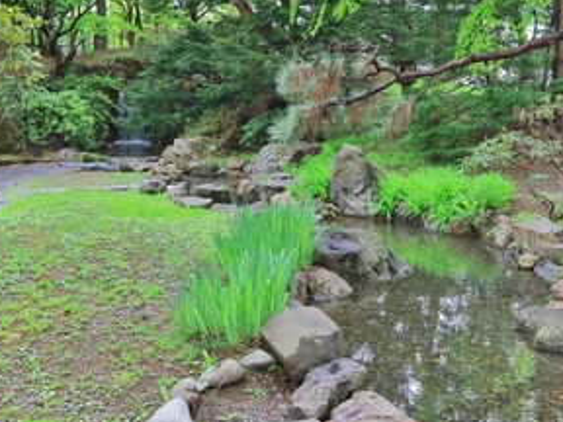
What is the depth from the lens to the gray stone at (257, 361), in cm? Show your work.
Opposite edges: (241, 362), (275, 358)
Physical size across the line of sight ≈ 20.4 cm
Size in pixels = sqrt((275 - 241)^2 + (362 - 358)^2) = 34 px
Focal length ≈ 620 px
Depth = focal length * physical size / size in pixels = 620 * 20.4 / 34 = 372.0 cm
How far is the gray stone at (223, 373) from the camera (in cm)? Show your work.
Opposite edges: (200, 381), (245, 367)
Physical size across the line of sight ≈ 26.1 cm
Size in pixels = sqrt((245 - 200)^2 + (381 - 367)^2) = 47 px
Depth = focal length * physical size / size in pixels = 620 * 26.1 / 47 = 344.3 cm
